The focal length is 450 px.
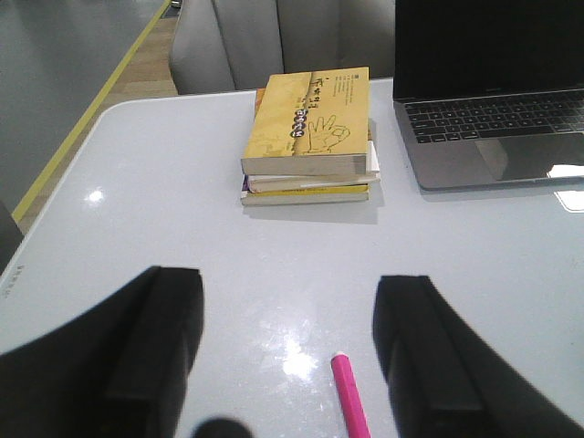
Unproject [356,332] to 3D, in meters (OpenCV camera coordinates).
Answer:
(0.057, 0.120, 0.403)

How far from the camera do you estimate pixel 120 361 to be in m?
0.079

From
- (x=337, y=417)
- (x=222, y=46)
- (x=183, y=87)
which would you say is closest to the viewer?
(x=337, y=417)

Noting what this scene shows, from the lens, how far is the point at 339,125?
0.538 metres

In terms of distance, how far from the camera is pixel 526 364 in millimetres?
367

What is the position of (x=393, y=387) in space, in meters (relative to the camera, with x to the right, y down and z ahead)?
(0.020, 0.038, 0.090)

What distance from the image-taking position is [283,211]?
534 millimetres

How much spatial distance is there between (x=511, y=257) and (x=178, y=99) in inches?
22.47

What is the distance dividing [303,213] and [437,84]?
1.012ft

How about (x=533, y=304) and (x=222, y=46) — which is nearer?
(x=533, y=304)

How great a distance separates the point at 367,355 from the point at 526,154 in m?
0.338

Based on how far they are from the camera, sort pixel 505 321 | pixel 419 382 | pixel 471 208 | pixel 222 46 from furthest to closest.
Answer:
pixel 222 46 → pixel 471 208 → pixel 505 321 → pixel 419 382

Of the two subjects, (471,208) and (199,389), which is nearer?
(199,389)

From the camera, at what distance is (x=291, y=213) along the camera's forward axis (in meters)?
0.532

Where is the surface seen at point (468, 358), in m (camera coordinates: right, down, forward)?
(0.031, 0.028, 0.079)

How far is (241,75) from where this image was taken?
1.005 meters

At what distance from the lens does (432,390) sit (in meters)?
0.072

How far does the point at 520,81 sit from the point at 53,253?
26.35 inches

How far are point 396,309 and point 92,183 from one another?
23.56 inches

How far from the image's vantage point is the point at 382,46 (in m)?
0.912

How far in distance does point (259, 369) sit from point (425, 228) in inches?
9.16

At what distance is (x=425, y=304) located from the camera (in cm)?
9.4

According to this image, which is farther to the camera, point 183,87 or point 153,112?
point 183,87
